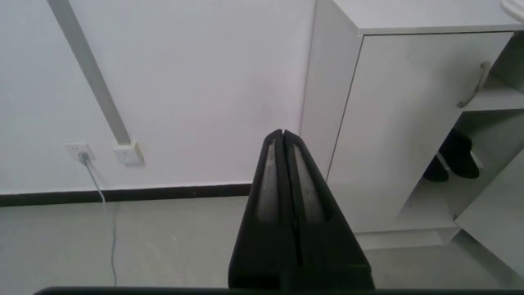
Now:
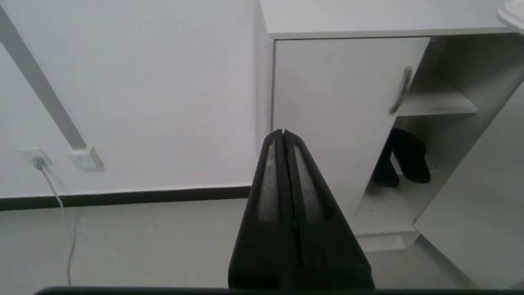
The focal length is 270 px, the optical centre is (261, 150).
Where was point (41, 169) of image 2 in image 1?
[85, 164]
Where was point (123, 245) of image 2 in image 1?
[163, 239]
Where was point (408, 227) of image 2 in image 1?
[448, 223]
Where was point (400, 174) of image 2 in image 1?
[448, 169]
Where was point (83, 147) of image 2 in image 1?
[128, 142]
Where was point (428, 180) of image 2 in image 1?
[477, 176]
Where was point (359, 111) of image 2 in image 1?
[428, 107]
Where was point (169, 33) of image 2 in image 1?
[226, 30]
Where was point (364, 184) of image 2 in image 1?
[417, 179]
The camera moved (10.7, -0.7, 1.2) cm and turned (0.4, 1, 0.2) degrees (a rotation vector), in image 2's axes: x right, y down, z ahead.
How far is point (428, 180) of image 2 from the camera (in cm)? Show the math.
Match in image 1: (477, 176)
Lens distortion: small
Corrected for the turn = (477, 176) rotated by (-0.4, -1, -0.2) degrees = (470, 177)
Parallax in x = 470 − 428 = 42 px
Pixels from centre = 470 − 261 = 209 px
Depth = (focal length × move right − pixels from centre × move ahead) ÷ parallax = (270 × 10.7 − 209 × 1.2) ÷ 42 = (2889 − 250.8) ÷ 42 = 2638.2 ÷ 42 = 62.8 cm
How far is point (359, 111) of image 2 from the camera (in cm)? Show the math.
Match in image 1: (428, 107)
Lens distortion: small
Corrected for the turn = (428, 107) rotated by (-0.4, -1, -0.2) degrees = (421, 109)
Parallax in x = 421 − 359 = 62 px
Pixels from centre = 421 − 261 = 160 px
Depth = (focal length × move right − pixels from centre × move ahead) ÷ parallax = (270 × 10.7 − 160 × 1.2) ÷ 62 = (2889 − 192) ÷ 62 = 2697 ÷ 62 = 43.5 cm
